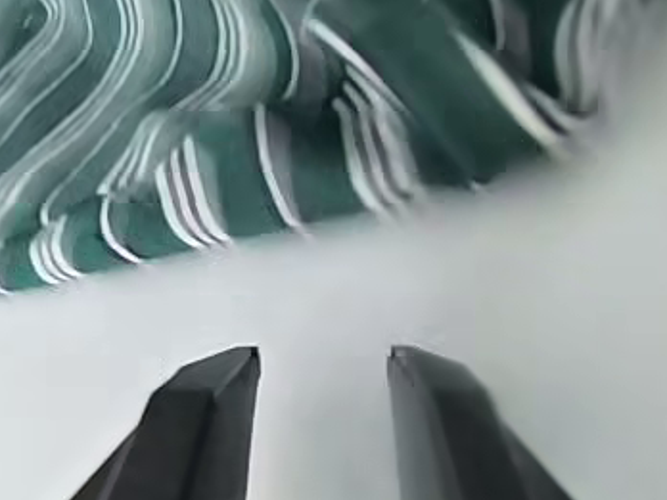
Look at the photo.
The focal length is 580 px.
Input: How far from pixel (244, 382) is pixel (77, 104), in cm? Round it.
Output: 14 centimeters.
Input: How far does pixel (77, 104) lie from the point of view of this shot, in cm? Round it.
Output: 18 centimeters.
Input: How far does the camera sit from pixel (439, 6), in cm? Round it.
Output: 13 centimeters.
